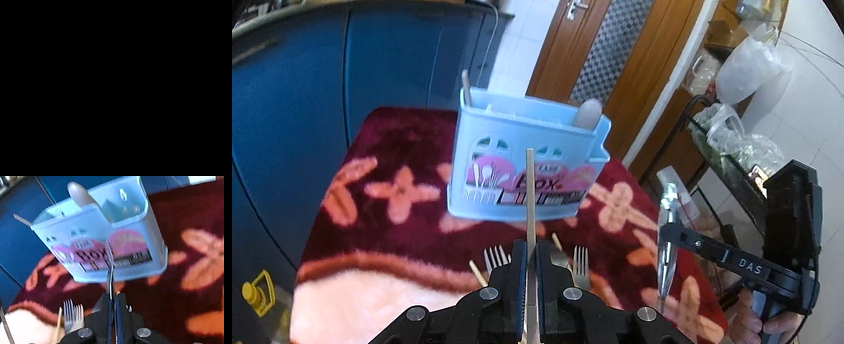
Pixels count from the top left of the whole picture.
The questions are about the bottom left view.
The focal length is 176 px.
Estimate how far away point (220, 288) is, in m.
0.192
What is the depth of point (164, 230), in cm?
33.5
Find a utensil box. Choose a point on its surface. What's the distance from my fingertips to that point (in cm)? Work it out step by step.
Where the fingertips would meet: pixel (113, 302), depth ≈ 12.9 cm
Utensil box: pixel (103, 239), depth ≈ 24.1 cm
Forward = object depth - fingertip depth = 24.1 - 12.9 = 11.2 cm
Right of the fingertips ≈ -1.3 cm
Down from the fingertips ≈ -5.7 cm
Distance = √(forward² + right² + down²) = √(11.2² + (-1.3)² + (-5.7)²) = 12.6 cm
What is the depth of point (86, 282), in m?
0.329
